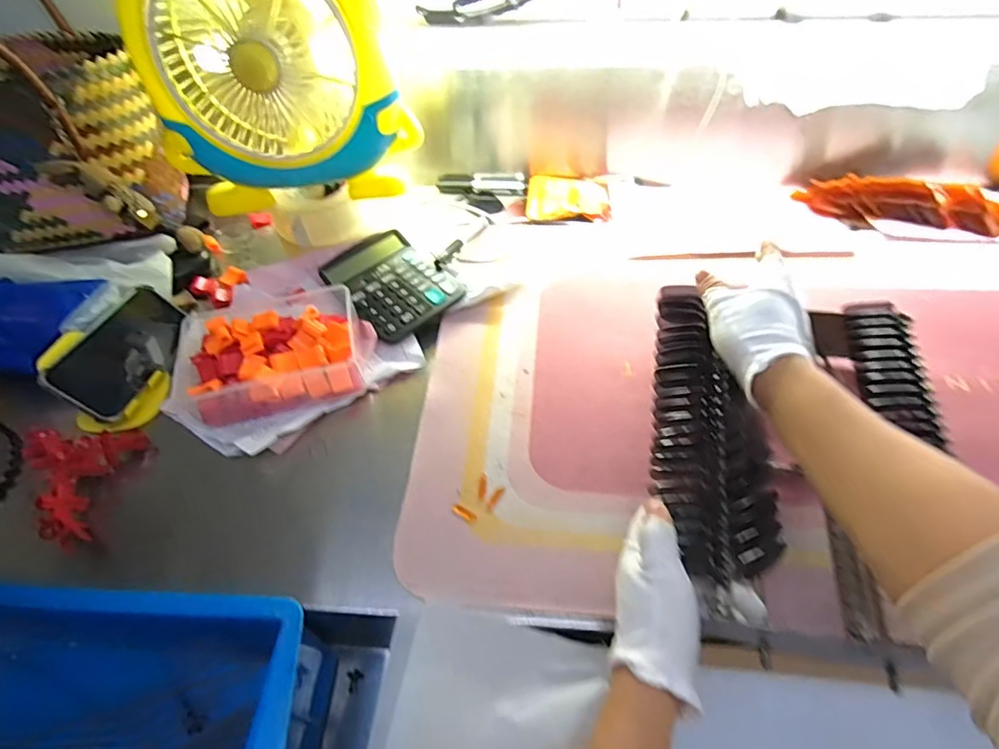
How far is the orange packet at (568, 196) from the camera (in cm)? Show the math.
Endpoints: (525, 198), (609, 198)
Real span ≈ 11.8 cm
Span in the image = 609 − 525 = 84 px
Focal length ≈ 530 px
Distance from the camera = focal length × real span / span in the image = 530 × 11.8 / 84 = 74.5 cm
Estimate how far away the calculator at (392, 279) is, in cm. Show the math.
Endpoints: (353, 244), (428, 322)
Real span ≈ 13.0 cm
Span in the image = √((428 − 353)² + (322 − 244)²) = 108 px
Distance from the camera = focal length × real span / span in the image = 530 × 13.0 / 108 = 63.8 cm
